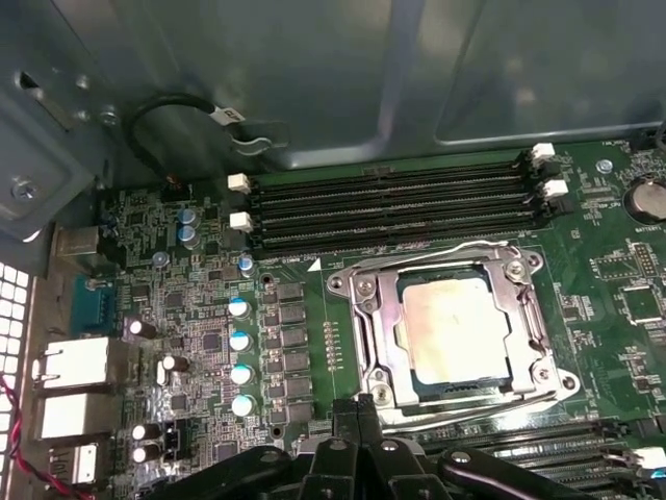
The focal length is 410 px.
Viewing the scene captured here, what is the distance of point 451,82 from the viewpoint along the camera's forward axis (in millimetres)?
169

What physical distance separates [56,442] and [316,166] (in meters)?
0.16

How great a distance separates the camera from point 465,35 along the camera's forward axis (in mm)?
148

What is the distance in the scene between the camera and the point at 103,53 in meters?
0.14

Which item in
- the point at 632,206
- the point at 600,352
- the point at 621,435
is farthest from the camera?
the point at 632,206

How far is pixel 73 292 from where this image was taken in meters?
0.18

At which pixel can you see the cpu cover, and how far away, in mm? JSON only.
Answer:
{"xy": [366, 316], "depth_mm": 183}

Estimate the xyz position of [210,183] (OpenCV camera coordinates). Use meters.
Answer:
(-0.061, -0.036, 0.211)

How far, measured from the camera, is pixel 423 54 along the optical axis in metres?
0.15

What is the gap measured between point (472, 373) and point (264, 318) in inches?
3.63

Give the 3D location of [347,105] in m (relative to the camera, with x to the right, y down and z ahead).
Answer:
(0.007, -0.064, 0.178)

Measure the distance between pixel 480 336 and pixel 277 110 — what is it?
130mm

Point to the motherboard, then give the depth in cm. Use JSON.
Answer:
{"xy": [624, 261], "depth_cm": 19.6}

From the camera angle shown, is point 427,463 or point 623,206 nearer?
point 427,463

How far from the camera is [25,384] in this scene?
144 millimetres

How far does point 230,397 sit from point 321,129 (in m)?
0.13

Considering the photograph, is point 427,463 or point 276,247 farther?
point 276,247

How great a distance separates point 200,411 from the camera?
173mm

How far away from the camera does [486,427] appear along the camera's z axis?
0.17m
